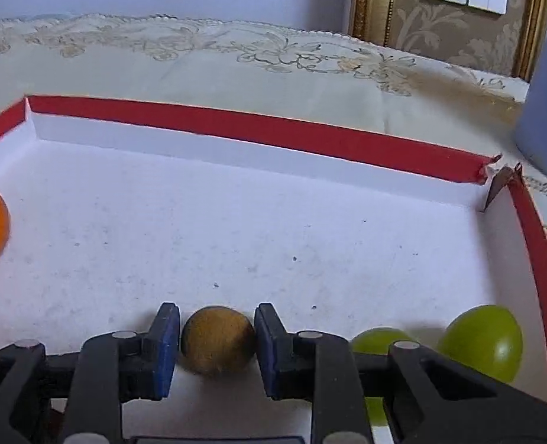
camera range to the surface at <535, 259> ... 0.182m
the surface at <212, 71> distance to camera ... 0.397m
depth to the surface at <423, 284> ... 0.200m
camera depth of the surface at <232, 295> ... 0.186m
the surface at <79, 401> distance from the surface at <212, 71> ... 0.374m
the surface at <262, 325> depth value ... 0.122m
